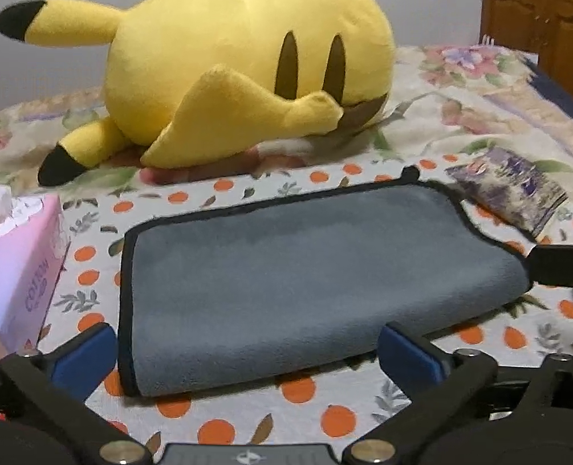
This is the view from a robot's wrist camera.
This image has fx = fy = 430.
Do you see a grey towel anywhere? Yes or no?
yes
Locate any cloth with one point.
303,410
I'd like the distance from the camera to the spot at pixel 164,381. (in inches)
The camera is separated from the spot at pixel 164,381 by 8.8 inches.
